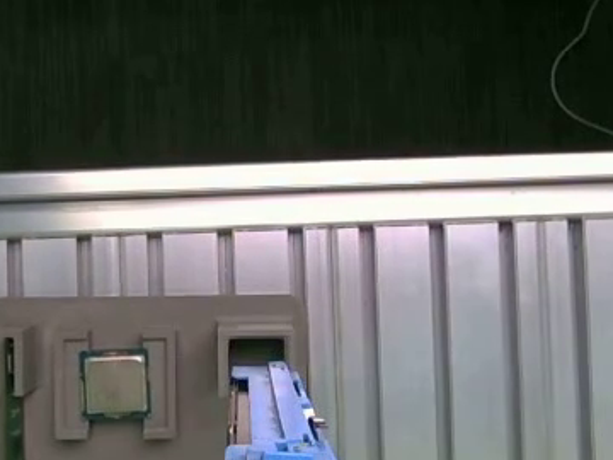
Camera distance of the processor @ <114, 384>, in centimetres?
Close to 34.8cm.
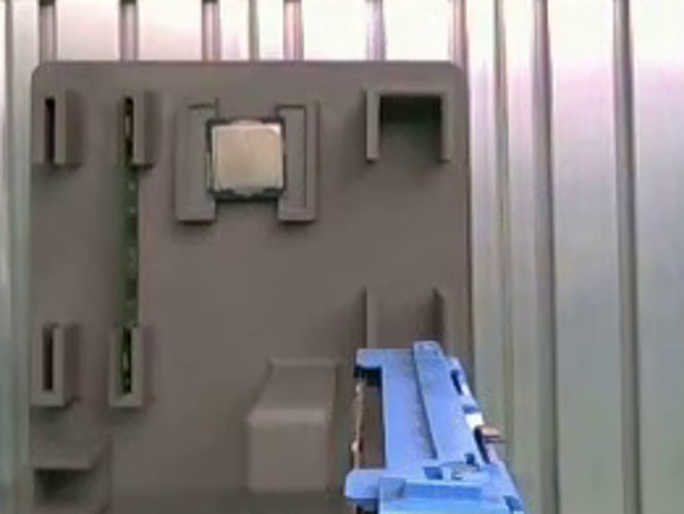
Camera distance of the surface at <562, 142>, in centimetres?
Close to 49.6cm.
